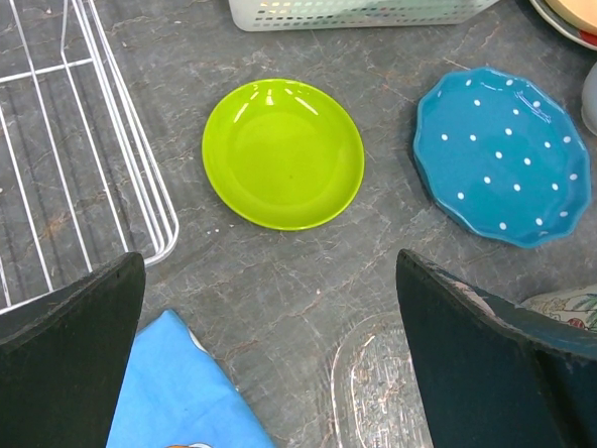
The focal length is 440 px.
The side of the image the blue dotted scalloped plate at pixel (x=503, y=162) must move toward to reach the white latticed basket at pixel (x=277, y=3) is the left.
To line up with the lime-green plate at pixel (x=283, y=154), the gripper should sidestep right.
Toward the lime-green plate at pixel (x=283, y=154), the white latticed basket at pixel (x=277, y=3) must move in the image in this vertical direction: down.
